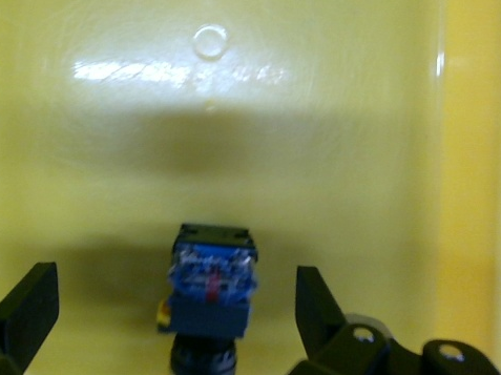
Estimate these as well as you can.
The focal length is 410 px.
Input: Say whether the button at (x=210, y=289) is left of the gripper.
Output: no
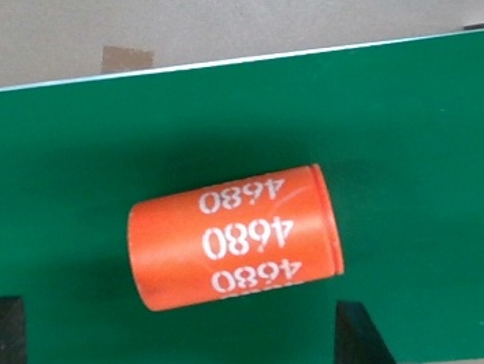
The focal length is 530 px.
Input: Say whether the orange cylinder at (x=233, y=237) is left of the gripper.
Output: no
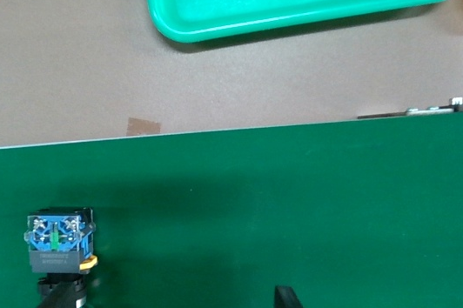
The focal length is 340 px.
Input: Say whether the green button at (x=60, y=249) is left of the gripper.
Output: yes
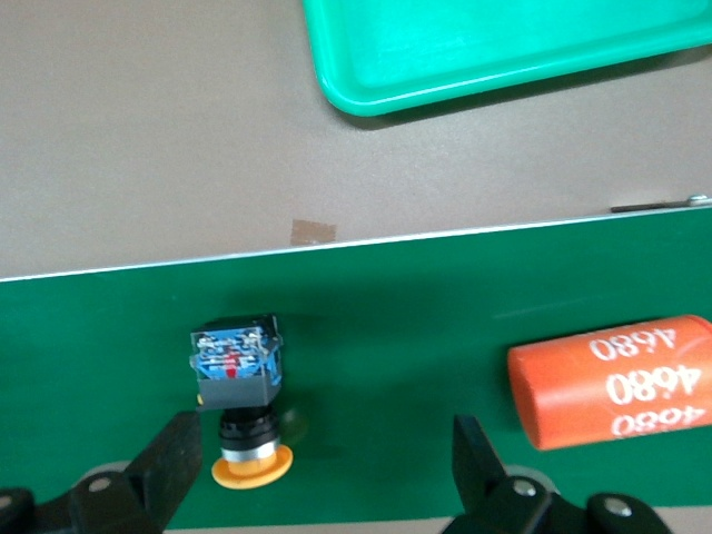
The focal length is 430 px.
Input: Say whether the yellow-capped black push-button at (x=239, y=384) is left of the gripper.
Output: yes
